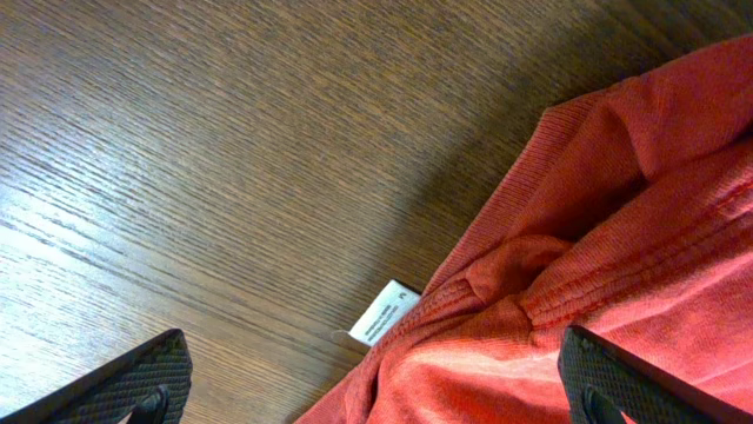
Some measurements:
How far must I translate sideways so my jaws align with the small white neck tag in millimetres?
Right 8 millimetres

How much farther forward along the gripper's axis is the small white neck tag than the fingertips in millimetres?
About 51 millimetres

